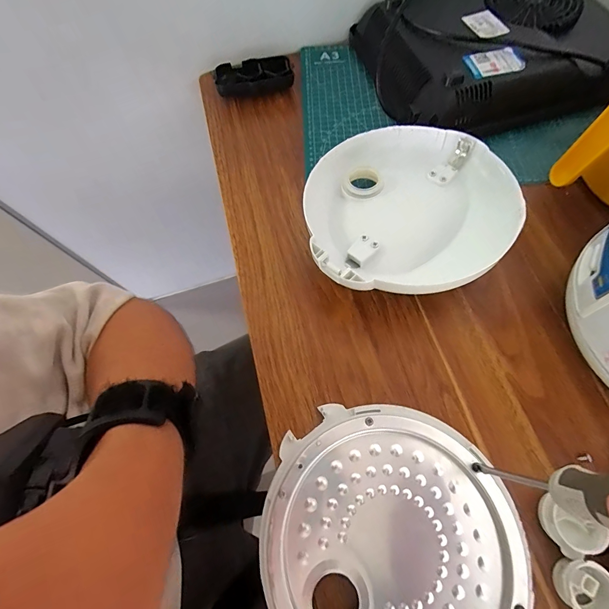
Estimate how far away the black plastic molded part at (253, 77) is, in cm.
47.8
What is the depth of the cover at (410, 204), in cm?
35.9
